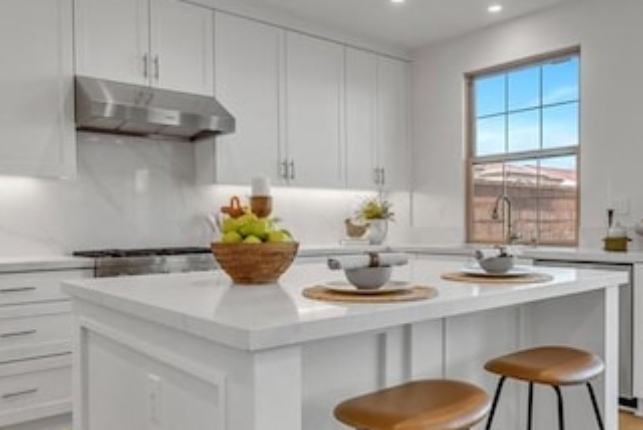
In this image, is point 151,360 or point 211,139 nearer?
point 151,360

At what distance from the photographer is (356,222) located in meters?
4.81

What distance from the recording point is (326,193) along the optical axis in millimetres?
4923

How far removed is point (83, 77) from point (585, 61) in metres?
3.27

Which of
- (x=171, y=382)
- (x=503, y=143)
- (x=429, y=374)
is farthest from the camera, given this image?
(x=503, y=143)

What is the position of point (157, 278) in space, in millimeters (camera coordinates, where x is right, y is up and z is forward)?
(-536, -212, 1878)

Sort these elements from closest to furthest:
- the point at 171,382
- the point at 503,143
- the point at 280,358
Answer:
the point at 280,358 < the point at 171,382 < the point at 503,143

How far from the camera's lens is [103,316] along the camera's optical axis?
5.48 feet

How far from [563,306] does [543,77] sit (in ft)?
9.03

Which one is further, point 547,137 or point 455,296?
point 547,137

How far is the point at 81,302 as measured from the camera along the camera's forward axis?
1831 millimetres

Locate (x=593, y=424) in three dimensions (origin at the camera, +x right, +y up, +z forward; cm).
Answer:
(99, -77, 199)

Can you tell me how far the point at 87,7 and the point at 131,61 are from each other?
369 millimetres

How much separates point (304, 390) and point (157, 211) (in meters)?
2.72

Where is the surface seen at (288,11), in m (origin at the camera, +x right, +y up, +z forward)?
(-0.24, 1.50, 4.26)

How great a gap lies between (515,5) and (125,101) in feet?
9.09

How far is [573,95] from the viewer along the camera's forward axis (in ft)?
13.4

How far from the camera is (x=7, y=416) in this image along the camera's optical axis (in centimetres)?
280

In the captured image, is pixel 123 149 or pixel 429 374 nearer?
pixel 429 374

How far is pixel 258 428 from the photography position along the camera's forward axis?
106 cm

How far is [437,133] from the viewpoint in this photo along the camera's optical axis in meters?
5.02

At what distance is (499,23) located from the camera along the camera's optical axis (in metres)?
4.47

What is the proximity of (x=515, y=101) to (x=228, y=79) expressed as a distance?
88.8 inches
